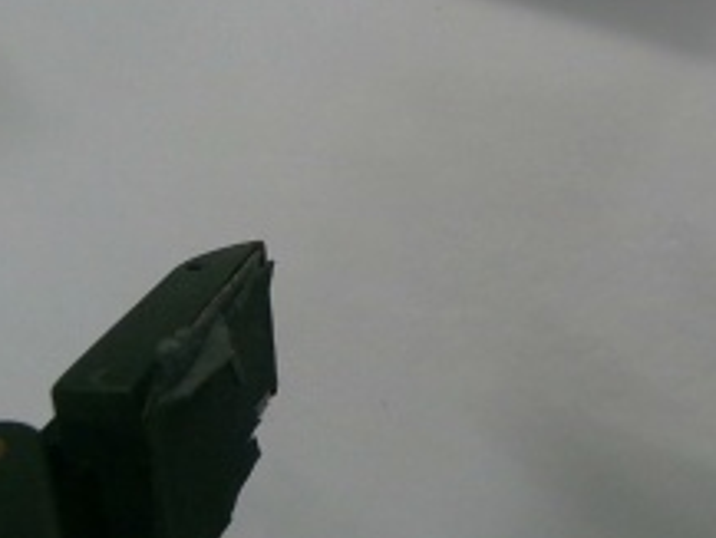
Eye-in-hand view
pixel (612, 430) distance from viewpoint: 5.6 inches
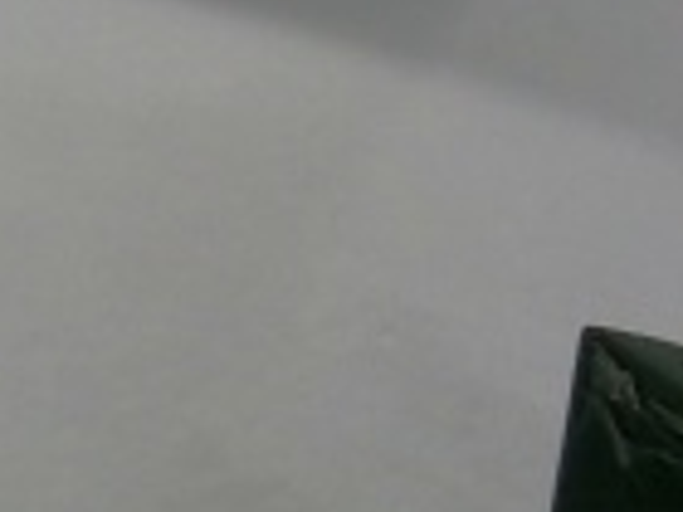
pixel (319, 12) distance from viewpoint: 8.5 inches
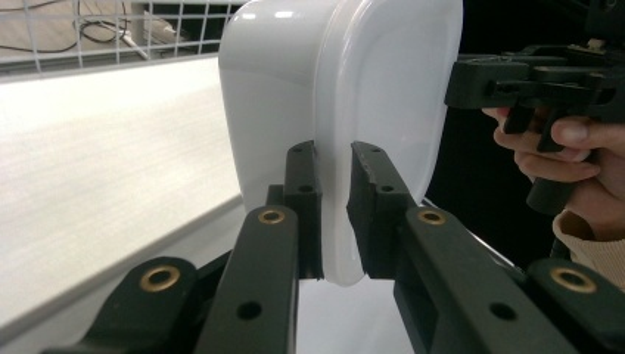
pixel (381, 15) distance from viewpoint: 4.7 inches
